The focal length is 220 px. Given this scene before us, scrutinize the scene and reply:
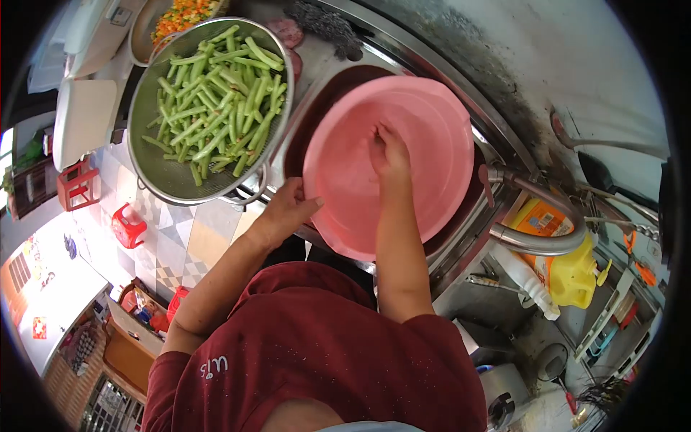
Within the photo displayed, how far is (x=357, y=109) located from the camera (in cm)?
47.5

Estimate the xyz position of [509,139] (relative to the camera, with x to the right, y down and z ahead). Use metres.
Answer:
(0.341, -0.147, 0.324)

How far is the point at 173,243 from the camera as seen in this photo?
1.286 m

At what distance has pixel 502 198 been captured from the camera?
1.485ft

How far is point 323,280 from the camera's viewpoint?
37.9cm

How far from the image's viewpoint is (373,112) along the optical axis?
0.479 meters

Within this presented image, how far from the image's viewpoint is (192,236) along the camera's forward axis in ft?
4.124

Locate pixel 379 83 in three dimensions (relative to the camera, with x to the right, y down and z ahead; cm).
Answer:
(6.8, -21.1, 31.3)

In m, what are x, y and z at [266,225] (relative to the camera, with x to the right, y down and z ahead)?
(-0.091, 0.016, 0.279)

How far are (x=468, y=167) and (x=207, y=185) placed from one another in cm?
52.7

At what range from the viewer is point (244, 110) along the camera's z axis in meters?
0.258

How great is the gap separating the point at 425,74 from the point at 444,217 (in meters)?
0.332

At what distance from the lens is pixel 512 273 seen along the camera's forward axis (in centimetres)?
35.2

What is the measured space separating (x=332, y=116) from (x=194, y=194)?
24.0 centimetres

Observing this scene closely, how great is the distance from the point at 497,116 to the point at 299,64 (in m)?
0.382

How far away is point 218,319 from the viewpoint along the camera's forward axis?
0.261m
